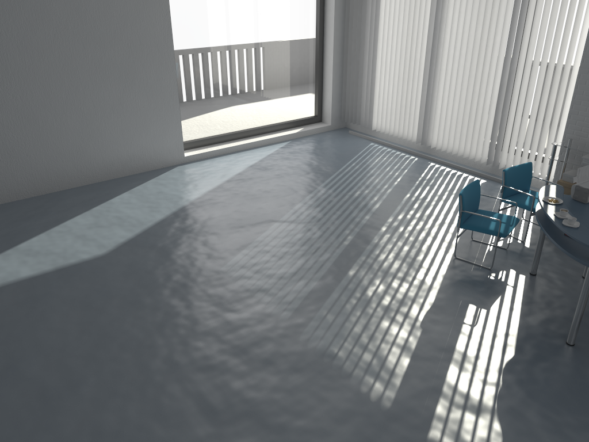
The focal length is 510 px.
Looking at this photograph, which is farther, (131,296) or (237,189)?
(237,189)

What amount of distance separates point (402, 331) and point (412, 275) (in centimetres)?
90

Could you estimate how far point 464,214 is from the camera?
201 inches

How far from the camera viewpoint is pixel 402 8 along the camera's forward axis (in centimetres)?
787

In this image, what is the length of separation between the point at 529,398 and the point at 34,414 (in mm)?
3374

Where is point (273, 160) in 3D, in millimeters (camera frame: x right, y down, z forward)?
(-331, -958, 8053)

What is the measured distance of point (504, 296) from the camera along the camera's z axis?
465cm

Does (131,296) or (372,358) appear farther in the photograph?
(131,296)

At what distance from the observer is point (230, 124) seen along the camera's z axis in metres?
8.58

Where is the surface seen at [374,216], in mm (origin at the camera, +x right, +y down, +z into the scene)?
(967, -59, 6195)

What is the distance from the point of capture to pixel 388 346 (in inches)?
159

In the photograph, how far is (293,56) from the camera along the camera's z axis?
29.2 ft

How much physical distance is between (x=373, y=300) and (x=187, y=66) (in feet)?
16.4

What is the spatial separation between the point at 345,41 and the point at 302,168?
9.16ft

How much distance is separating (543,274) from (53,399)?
4.42 m

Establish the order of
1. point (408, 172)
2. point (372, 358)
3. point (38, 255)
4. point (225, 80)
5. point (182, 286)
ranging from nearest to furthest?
point (372, 358), point (182, 286), point (38, 255), point (408, 172), point (225, 80)

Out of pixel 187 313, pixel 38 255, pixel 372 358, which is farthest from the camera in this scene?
pixel 38 255

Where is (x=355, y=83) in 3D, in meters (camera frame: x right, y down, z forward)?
(1.07, -2.43, 9.03)

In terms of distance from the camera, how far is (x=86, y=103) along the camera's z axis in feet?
22.1

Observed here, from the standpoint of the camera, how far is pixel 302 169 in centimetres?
767

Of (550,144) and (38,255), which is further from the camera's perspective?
(550,144)

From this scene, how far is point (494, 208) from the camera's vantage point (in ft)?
21.0

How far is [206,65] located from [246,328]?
200 inches
